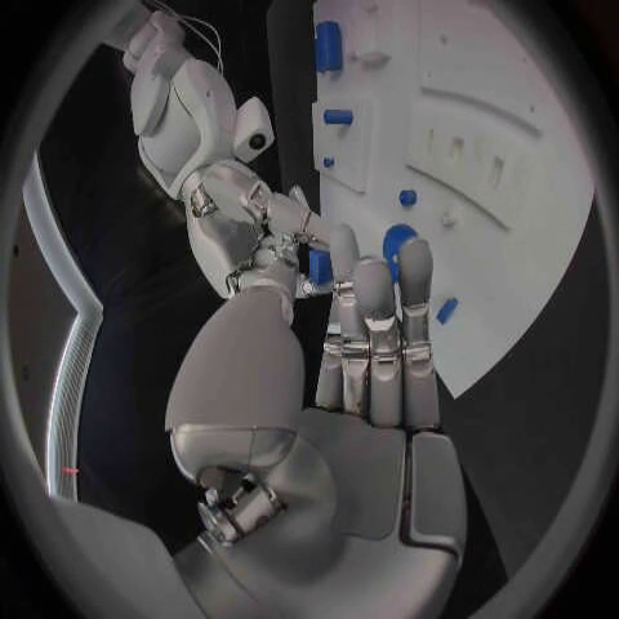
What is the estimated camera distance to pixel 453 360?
0.171m

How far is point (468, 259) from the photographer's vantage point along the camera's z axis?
12.7 cm

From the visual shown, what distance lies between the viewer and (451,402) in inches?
7.17
